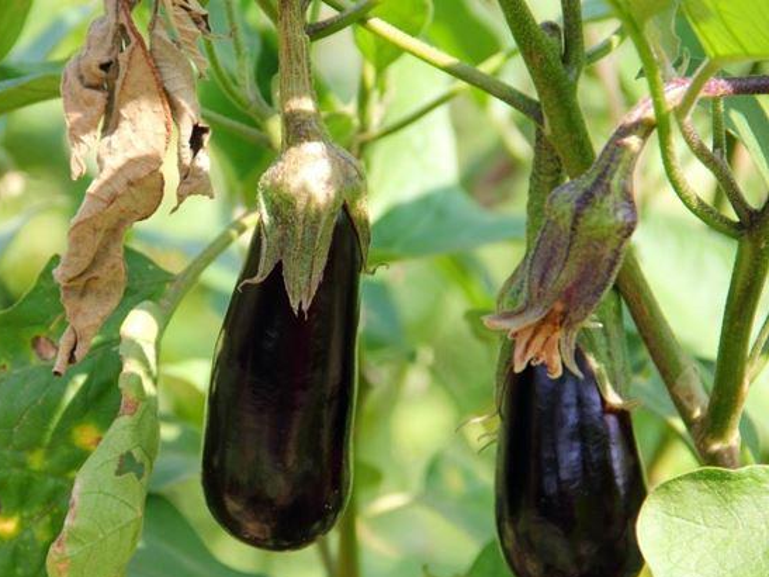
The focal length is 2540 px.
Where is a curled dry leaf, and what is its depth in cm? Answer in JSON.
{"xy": [114, 196], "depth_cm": 90.9}
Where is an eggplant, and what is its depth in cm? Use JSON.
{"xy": [283, 404], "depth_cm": 96.8}
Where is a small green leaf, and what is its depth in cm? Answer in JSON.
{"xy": [110, 514], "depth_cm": 94.1}
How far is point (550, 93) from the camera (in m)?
0.956
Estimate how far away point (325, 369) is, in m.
0.969
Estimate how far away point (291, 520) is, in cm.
98.5
